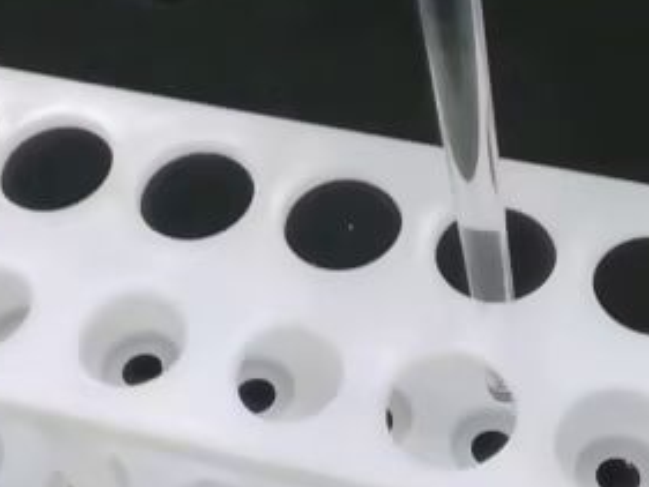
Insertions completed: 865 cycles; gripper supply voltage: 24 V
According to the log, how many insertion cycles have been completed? The log states that 865 insertion cycles have been completed.
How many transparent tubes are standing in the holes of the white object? One tube
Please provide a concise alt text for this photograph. A clear tube is held upright in a white rack with rows of round holes, against a dark background.
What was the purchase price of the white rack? The purchase price of the rack cannot be determined from the photograph.
Find out if the spot at pixel column 241, row 68 is farther than 100cm from the camera no
Say the depth of the rack at column 326, row 425. Give it in cm. Tell me briefly. About 23.8cm from the camera.
